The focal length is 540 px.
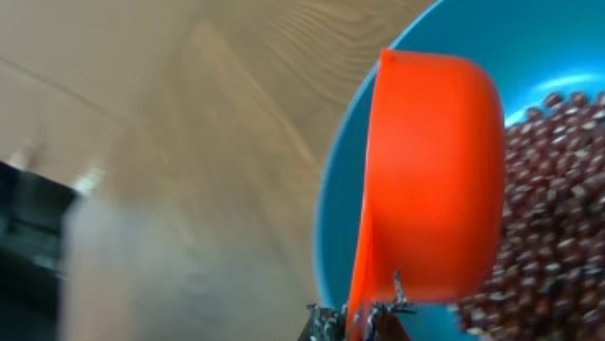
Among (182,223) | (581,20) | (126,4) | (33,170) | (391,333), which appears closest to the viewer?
(391,333)

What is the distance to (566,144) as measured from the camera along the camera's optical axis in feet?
0.703

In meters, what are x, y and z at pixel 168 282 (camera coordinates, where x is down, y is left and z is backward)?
(0.113, 0.133, -0.569)

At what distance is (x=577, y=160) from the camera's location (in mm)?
206

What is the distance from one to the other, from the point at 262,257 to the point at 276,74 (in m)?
0.222

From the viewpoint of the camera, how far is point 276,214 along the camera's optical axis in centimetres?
46.4

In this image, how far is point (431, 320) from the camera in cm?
22.0

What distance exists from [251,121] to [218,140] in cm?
6.5

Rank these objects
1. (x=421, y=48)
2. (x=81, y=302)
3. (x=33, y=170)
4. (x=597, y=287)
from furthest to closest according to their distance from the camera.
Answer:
1. (x=33, y=170)
2. (x=81, y=302)
3. (x=421, y=48)
4. (x=597, y=287)

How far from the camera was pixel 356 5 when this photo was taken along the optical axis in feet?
1.668

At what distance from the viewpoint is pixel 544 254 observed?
0.200 m

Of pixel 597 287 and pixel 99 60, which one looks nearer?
pixel 597 287

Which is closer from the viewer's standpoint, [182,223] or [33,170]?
[182,223]

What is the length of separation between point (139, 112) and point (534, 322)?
2.756 ft

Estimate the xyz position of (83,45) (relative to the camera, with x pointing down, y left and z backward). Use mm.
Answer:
(-200, 344, -885)

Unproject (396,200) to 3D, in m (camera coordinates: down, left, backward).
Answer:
(0.006, -0.019, -0.108)

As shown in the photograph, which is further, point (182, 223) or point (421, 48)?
point (182, 223)

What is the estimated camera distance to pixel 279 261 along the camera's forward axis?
43.1cm

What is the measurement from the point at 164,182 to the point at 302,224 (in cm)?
32.9

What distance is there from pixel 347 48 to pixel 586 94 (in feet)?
0.968

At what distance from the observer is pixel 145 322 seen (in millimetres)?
571

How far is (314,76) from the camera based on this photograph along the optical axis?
20.30 inches

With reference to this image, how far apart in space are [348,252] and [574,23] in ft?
0.440
